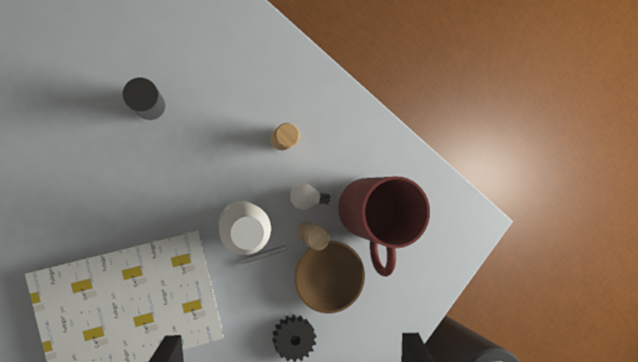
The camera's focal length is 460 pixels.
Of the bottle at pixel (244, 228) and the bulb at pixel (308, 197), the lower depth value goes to the bottle.
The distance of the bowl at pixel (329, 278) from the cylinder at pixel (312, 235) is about 0.091 meters.
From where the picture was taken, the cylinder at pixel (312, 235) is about 0.482 meters away.
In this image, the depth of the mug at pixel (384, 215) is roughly 0.566 meters.
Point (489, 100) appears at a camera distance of 1.457 meters.
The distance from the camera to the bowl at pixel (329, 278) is 0.550 meters.
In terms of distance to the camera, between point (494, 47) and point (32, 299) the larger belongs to point (494, 47).
